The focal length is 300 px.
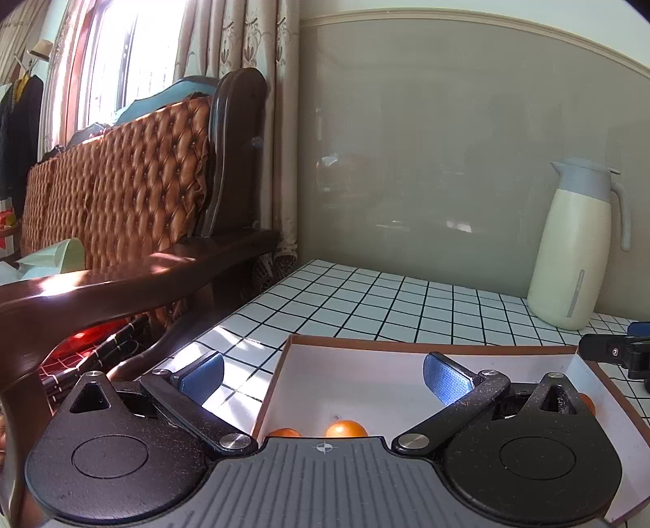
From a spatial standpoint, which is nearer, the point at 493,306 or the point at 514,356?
the point at 514,356

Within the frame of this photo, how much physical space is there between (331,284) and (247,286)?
6.72 inches

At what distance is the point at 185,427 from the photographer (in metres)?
0.07

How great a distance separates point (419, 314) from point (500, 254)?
0.786 feet

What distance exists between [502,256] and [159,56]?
4.370 ft

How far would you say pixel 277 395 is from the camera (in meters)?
0.22

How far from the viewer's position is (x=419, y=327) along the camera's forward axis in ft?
1.27

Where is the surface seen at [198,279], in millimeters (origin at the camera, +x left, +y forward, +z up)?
(178, 403, 1)

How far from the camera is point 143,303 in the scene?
317mm

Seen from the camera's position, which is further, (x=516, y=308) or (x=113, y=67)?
(x=113, y=67)

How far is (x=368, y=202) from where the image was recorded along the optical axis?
589 millimetres

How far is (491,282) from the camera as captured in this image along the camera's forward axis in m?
0.53

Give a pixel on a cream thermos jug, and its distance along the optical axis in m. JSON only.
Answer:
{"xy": [573, 247], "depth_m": 0.341}

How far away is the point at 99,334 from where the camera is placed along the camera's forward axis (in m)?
0.45

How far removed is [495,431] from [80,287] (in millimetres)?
342

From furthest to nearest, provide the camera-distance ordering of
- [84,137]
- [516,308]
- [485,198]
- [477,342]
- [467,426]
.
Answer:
[84,137]
[485,198]
[516,308]
[477,342]
[467,426]

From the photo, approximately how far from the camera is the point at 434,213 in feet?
1.78

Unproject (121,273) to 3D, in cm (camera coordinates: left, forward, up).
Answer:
(24.7, 31.0, 0.9)
